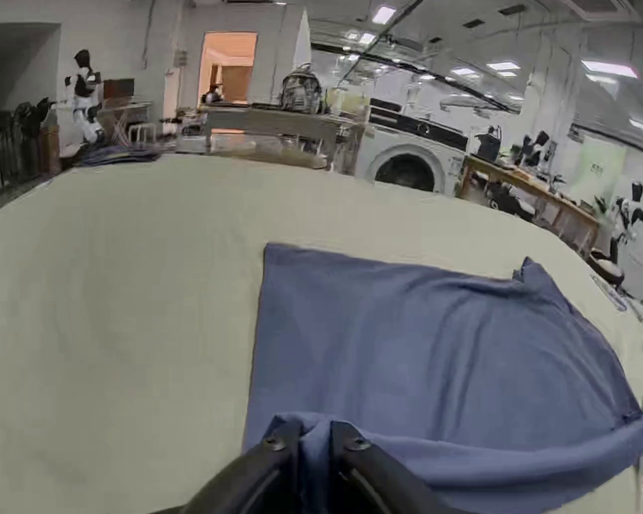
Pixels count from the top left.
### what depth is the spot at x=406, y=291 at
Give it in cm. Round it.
about 39 cm

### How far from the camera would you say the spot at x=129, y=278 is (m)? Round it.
about 0.30 m

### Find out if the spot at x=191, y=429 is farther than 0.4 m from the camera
no

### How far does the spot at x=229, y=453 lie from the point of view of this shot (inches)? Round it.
about 7 in

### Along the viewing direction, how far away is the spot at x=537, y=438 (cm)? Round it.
about 20 cm

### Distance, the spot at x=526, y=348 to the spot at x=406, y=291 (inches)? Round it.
about 8 in

